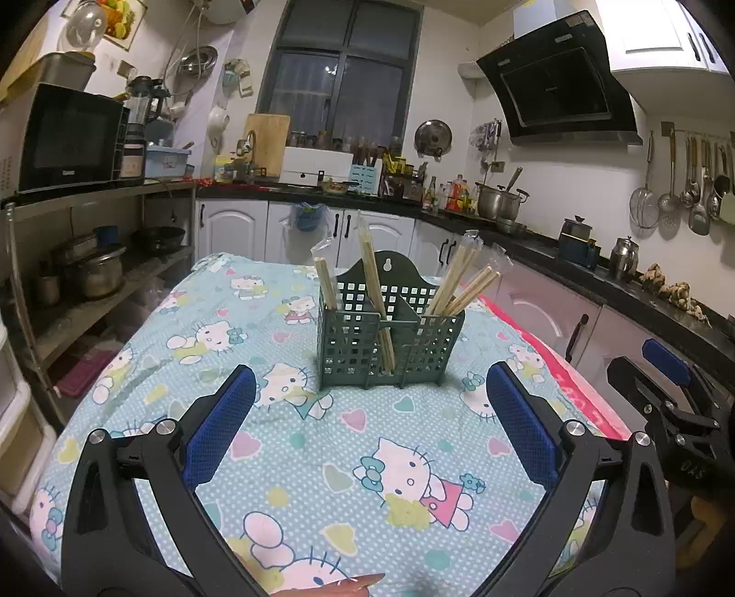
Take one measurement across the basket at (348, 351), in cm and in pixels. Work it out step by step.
Real size ≈ 17.7 cm
Opposite edges: (388, 250), (392, 384)
Apparent size = √((392 − 388)² + (384 − 250)²) = 134 px
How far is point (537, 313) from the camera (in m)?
0.681
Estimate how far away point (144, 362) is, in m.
0.286
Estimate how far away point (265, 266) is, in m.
0.738
